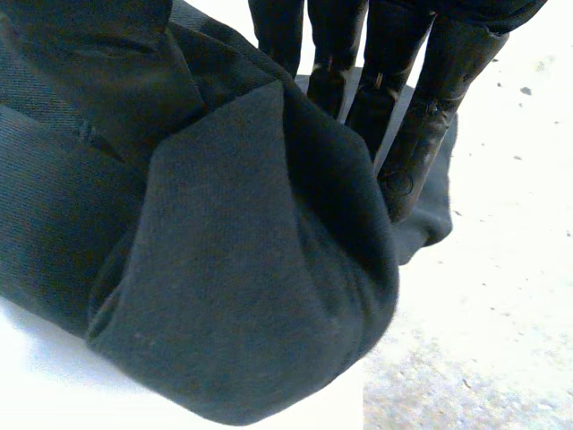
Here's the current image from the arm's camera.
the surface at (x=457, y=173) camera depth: 18 in
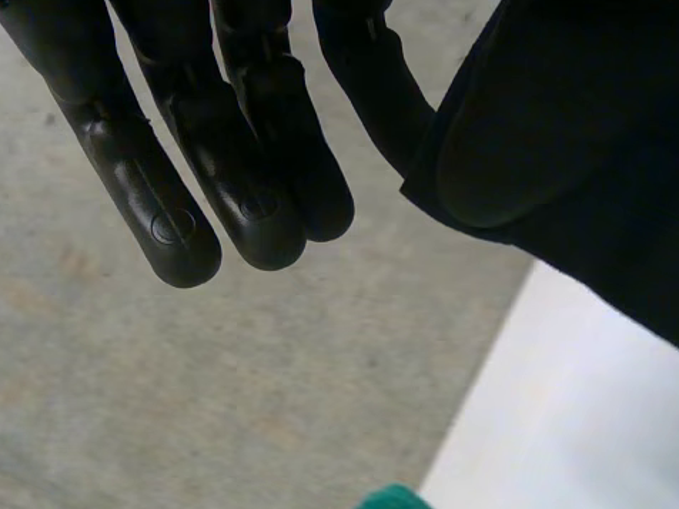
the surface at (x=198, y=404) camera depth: 22 in
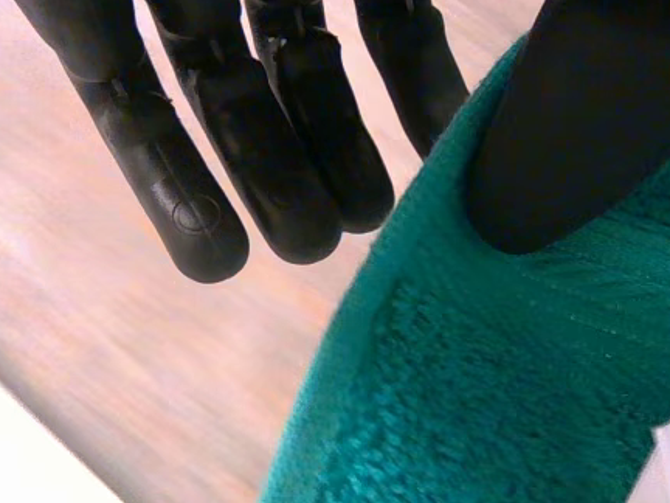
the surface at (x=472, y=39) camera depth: 23 in
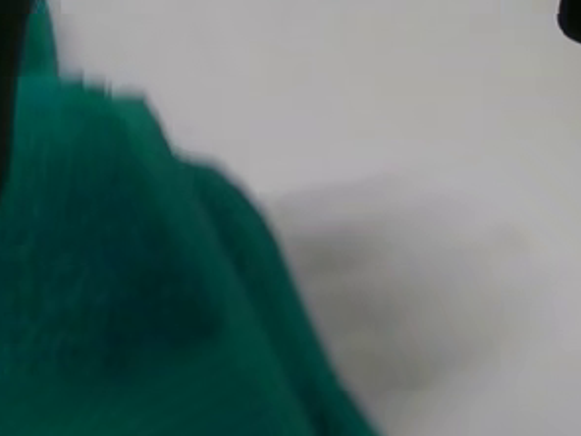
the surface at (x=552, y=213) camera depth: 14 in
